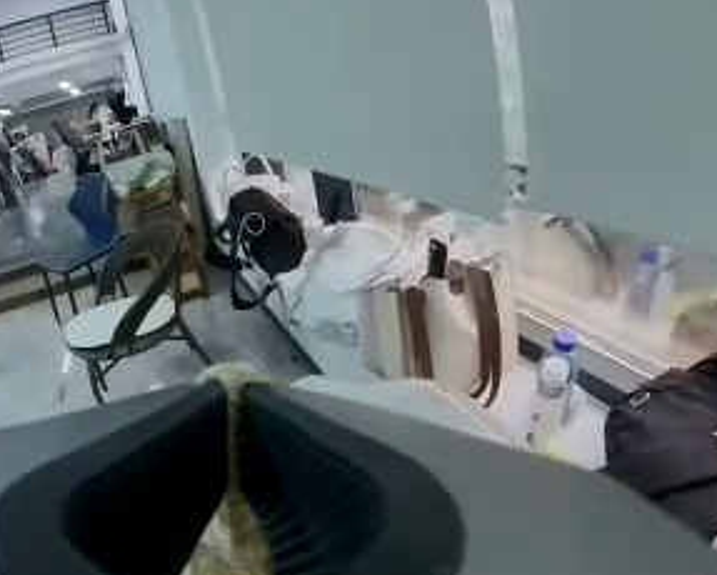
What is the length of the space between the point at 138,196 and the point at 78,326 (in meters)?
1.004

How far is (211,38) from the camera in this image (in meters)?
1.646

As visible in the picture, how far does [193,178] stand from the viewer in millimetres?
2250

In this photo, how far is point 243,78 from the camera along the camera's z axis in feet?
4.927

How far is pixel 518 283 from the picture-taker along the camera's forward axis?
105.0 cm

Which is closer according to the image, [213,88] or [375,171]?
[375,171]

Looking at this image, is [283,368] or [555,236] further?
[283,368]

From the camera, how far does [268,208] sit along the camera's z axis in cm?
135.1

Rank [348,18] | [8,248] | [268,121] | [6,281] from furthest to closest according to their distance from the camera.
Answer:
[8,248], [6,281], [268,121], [348,18]

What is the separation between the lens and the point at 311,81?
1.072 metres

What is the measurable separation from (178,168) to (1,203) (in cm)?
300.2

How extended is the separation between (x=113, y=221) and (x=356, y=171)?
4.903 feet

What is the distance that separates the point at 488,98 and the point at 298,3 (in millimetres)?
713

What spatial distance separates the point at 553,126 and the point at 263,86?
120.0cm

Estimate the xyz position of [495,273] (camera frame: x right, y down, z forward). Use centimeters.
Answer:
(29.8, -2.4, 85.0)

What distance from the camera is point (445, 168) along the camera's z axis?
2.614 ft

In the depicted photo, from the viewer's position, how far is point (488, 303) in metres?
0.835

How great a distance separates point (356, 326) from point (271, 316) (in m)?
1.009

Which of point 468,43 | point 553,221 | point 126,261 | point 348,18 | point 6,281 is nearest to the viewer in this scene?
point 468,43

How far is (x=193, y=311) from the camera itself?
76.39 inches

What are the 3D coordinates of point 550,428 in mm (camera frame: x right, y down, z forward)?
(342, 251, 678)

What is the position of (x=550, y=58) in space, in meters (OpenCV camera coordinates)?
(0.316, -0.326, 0.518)

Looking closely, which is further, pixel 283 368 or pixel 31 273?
pixel 31 273
